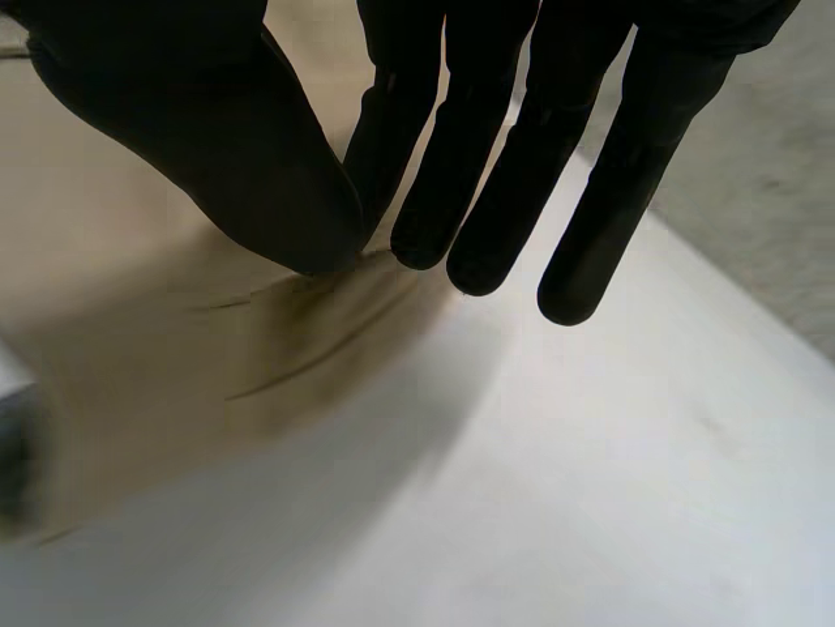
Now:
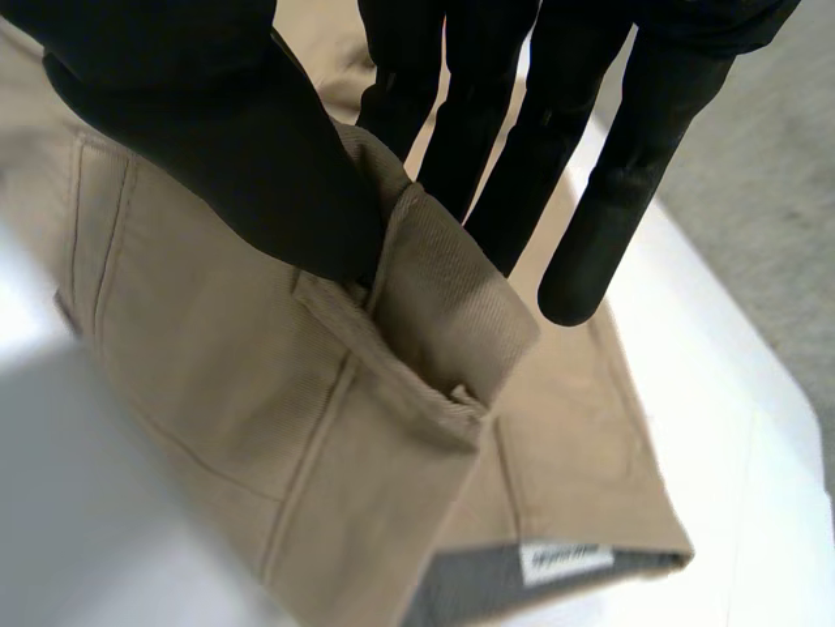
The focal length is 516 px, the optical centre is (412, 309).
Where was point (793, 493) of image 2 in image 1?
out of view
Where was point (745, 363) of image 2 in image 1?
[770, 346]
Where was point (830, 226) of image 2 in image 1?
[815, 187]
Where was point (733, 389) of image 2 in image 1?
[772, 376]
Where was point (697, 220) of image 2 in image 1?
[676, 208]
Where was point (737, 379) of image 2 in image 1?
[771, 364]
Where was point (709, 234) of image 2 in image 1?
[692, 220]
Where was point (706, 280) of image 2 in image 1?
[702, 267]
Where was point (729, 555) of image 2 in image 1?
out of view
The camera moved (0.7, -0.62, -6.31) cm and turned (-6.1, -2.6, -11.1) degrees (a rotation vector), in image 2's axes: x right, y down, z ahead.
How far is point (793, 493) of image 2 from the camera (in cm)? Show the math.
In image 1: out of view, so can't triangulate
Estimated depth: about 47.2 cm
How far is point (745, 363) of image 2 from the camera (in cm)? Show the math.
In image 1: (770, 346)
Lens distortion: small
Without the rotation = (770, 346) rotated by (6.1, 2.6, 11.1) degrees = (793, 364)
Disparity in x = 793 - 745 = 48 px
Pixels from centre = 793 - 412 = 381 px
Depth = (focal length * move right - pixels from centre * move ahead) / disparity = (516 * 0.7 - 381 * (-6.31)) / 48 = (361.2 - (-2404.11)) / 48 = 2765.31 / 48 = 57.6 cm
